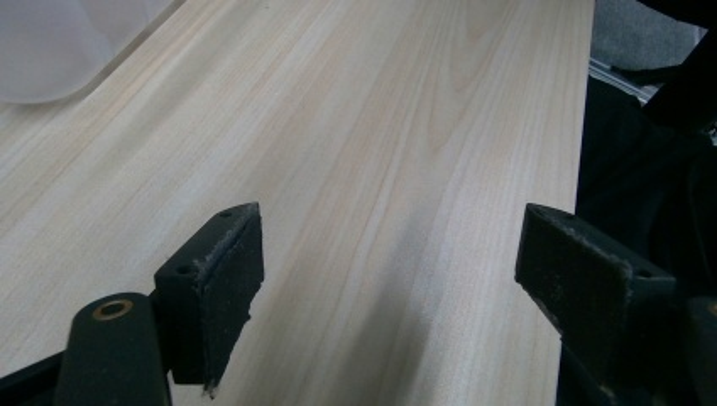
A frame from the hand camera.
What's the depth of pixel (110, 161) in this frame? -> Pixel (110, 161) sits about 13.1 centimeters away.
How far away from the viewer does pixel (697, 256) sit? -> The camera is 21.9 centimeters from pixel (697, 256).
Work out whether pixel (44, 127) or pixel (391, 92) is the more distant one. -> Pixel (391, 92) sits farther back.
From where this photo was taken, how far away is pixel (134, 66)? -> Roughly 15.0 centimeters.
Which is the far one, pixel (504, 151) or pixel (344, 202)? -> Probably pixel (504, 151).
